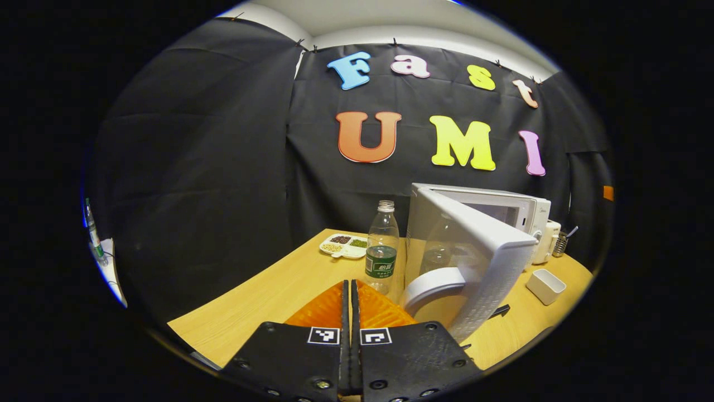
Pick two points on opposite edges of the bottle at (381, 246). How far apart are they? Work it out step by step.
True size: about 5.7 cm
Opposite edges: (367, 244), (397, 249)
Size in pixels = sqrt((397 - 367)^2 + (249 - 244)^2) = 30 px
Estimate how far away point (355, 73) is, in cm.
73.7
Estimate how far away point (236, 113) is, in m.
0.525
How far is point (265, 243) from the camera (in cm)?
72.7
